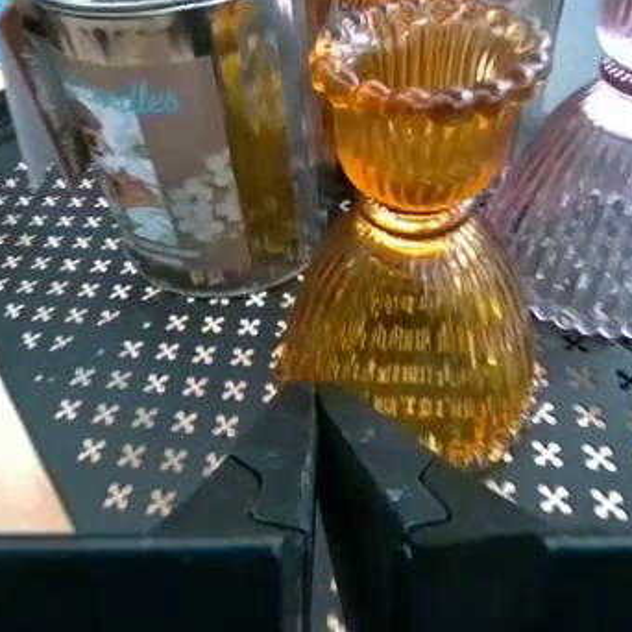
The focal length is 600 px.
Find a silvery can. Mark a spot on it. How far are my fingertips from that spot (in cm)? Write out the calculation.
Where the fingertips would meet: at (323, 404), depth ≈ 10.9 cm
Silvery can: at (176, 39), depth ≈ 12.7 cm
Ahead = object depth − fingertip depth = 12.7 − 10.9 = 1.8 cm
Right of the fingertips ≈ -2.9 cm
Down from the fingertips ≈ -7.4 cm
Straight-line distance = √(ahead² + right² + down²) = √(1.8² + (-2.9)² + (-7.4)²) = 8.1 cm
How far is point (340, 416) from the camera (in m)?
0.088
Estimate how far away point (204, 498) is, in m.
0.064
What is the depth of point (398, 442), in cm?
7.9
